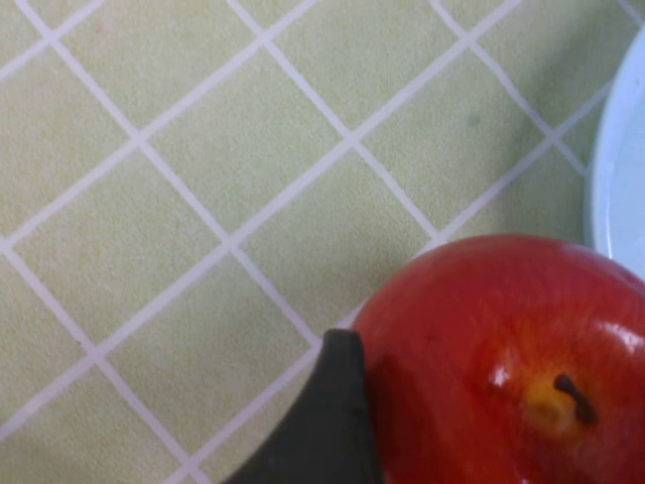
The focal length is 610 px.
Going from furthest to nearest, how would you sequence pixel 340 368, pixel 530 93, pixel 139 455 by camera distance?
pixel 530 93 → pixel 139 455 → pixel 340 368

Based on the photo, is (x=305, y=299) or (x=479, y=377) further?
(x=305, y=299)

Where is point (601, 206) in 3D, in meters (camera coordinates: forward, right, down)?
(0.171, 0.079, -0.012)

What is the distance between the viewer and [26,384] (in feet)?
0.57

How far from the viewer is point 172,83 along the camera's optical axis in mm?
185

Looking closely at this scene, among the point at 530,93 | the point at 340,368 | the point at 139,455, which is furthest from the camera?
the point at 530,93

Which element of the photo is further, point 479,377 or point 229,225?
point 229,225

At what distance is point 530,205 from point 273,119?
0.272 feet

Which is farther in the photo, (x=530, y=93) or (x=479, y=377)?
(x=530, y=93)

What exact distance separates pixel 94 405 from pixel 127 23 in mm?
114

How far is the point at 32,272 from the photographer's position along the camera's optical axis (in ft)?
0.58

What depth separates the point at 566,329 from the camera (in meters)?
0.10

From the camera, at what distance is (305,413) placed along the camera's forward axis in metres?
0.08

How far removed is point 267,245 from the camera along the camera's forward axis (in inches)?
7.09

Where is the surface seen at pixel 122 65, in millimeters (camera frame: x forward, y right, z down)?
(185, -59, -56)

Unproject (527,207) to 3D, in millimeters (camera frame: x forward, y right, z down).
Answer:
(188, 64, -13)

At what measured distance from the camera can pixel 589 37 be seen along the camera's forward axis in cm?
19.4

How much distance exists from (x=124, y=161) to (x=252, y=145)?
0.04 meters

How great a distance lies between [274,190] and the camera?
182 millimetres

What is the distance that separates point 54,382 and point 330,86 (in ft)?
0.39

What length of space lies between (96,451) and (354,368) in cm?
11.0

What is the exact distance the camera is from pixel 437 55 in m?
0.19
